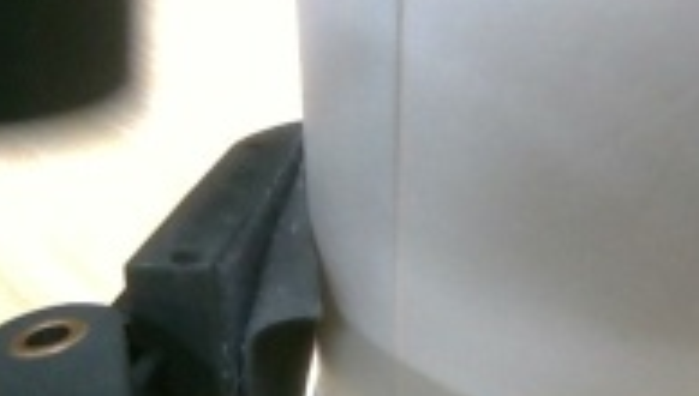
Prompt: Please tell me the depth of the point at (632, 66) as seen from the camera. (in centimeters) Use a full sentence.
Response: In camera coordinates, the point at (632, 66) has a depth of 4.9cm.

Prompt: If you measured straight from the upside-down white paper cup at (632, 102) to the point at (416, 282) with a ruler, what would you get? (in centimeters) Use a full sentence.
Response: Measured in 3D, the distance from the upside-down white paper cup at (632, 102) to the point at (416, 282) is 2.4cm.

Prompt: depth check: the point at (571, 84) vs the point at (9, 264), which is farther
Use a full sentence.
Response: In terms of distance to the camera, between the point at (571, 84) and the point at (9, 264) the larger belongs to the point at (9, 264).

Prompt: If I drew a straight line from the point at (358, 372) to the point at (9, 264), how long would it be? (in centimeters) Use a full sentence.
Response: Between the point at (358, 372) and the point at (9, 264), the distance is 20.3cm.

